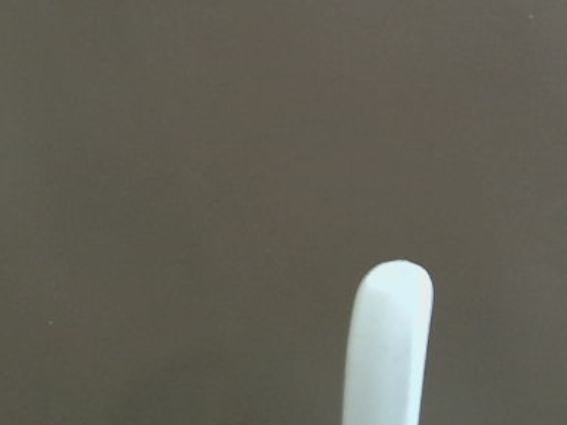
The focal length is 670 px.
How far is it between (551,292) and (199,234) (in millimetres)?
147

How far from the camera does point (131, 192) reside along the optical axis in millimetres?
305

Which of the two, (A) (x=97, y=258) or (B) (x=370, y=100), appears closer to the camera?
(B) (x=370, y=100)

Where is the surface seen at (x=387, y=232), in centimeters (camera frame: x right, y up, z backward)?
(4.2, -0.8, -27.1)

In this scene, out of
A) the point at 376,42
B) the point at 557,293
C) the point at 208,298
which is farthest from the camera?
the point at 208,298

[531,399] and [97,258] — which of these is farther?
[97,258]

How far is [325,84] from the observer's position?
0.915 feet

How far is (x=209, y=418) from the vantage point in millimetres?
294

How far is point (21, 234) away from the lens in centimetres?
32.3

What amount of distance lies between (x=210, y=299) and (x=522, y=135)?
0.480ft

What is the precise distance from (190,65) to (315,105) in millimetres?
60

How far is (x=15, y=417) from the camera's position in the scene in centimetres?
32.3

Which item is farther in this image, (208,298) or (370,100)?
(208,298)

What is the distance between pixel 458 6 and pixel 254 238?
0.13 m

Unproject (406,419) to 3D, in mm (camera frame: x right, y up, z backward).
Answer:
(22, -37, -120)

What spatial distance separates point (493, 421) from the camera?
0.849ft

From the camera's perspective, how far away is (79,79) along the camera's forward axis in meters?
0.31

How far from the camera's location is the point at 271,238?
28.6 cm

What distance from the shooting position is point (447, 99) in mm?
264

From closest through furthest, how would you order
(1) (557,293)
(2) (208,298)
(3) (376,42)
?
1. (1) (557,293)
2. (3) (376,42)
3. (2) (208,298)

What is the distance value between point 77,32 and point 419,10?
15.8cm

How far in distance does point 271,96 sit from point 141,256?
92mm

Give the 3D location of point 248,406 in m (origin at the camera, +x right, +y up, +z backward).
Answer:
(-0.015, -0.082, -0.289)
